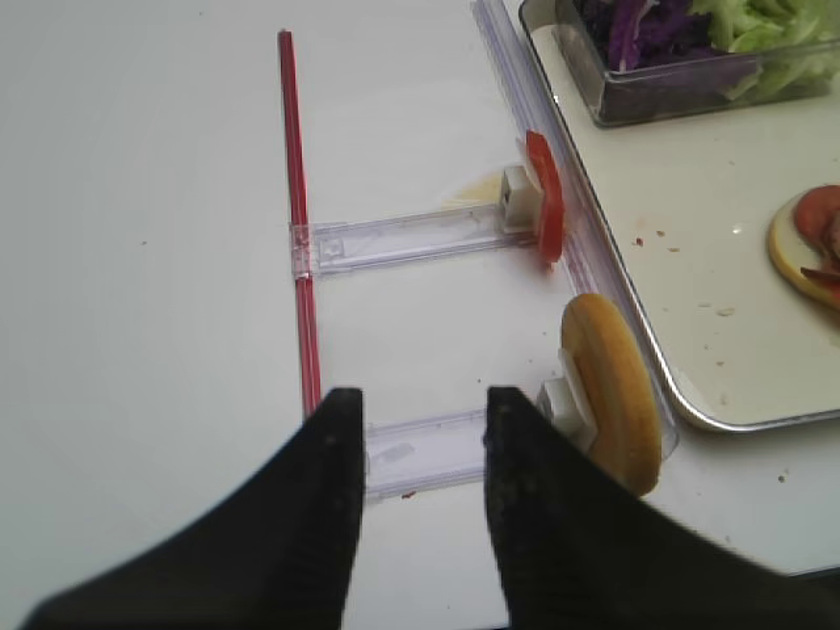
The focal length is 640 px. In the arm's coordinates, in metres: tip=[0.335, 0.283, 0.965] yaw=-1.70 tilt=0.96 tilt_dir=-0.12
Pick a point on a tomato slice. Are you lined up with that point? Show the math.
Tomato slice: pixel (549, 226)
Spot straight below the gripper: (432, 599)
Gap right in the image: about 0.069 m
Gap up in the image: about 0.180 m
Image right, in the arm's axes = (cos(yaw), sin(yaw)) = (cos(-1.70), sin(-1.70)) = (-0.129, -0.992)
Image up, in the arm's axes = (-sin(yaw), cos(yaw)) = (0.992, -0.129)
Move = gap right * image right + gap up * image up = 0.069 * (-0.129, -0.992) + 0.180 * (0.992, -0.129) = (0.170, -0.092) m
Target = tip + move = (0.335, 0.283) + (0.170, -0.092) = (0.505, 0.191) m
Length of the move = sqrt(0.170^2 + (-0.092)^2) = 0.193 m
Lined up (within 0.02 m)? 0.193 >= 0.02, so no
